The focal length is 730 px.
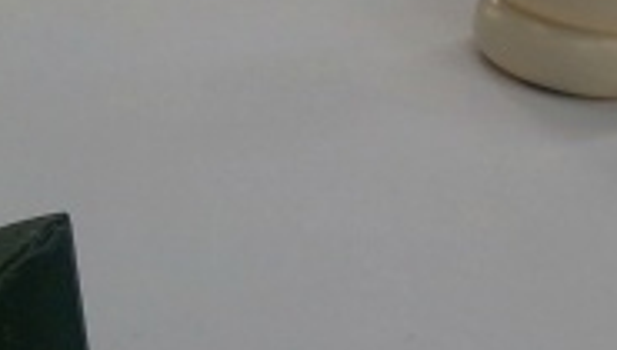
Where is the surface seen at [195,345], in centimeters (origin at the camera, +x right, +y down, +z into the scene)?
(-3.0, 4.5, 19.3)

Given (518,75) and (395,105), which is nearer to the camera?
(395,105)

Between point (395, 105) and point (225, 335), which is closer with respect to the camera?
point (225, 335)

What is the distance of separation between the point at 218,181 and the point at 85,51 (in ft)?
0.404

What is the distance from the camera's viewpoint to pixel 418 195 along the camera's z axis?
265 millimetres

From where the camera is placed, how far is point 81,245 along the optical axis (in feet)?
0.741

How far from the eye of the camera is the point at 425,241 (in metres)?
0.241

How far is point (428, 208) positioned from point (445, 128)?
6.6 cm

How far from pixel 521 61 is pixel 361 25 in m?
0.098

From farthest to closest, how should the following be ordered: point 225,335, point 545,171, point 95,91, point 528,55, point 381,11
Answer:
point 381,11, point 528,55, point 95,91, point 545,171, point 225,335

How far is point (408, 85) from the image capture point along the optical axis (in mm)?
347

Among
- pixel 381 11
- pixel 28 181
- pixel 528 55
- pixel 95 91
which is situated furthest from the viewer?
pixel 381 11

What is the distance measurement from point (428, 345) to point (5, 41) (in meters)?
0.250

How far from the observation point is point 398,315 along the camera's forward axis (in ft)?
0.685

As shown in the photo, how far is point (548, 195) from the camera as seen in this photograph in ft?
0.893

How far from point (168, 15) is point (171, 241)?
196 mm

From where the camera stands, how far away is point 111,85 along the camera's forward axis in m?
0.319

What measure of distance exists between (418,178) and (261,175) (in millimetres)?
59

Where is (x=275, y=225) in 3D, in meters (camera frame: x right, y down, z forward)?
(-0.011, 0.017, 0.243)

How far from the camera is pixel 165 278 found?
21.6 cm

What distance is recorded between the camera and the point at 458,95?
34.3 cm

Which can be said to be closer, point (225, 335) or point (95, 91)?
point (225, 335)

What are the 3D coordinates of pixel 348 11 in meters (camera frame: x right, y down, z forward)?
(0.024, -0.094, 0.426)
